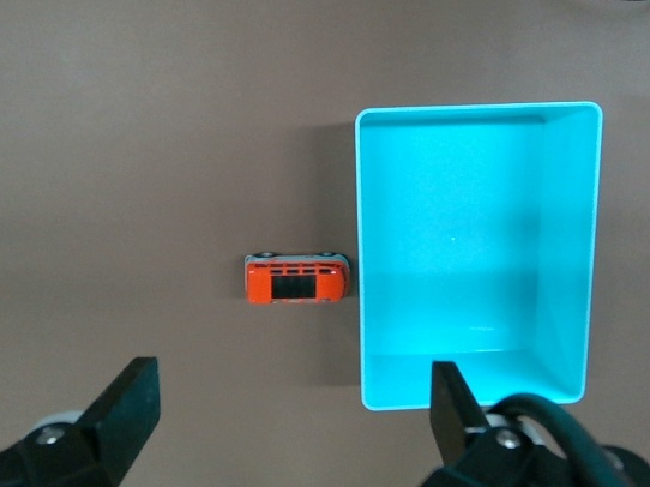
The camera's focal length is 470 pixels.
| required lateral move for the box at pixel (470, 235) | Right |
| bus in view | YES |
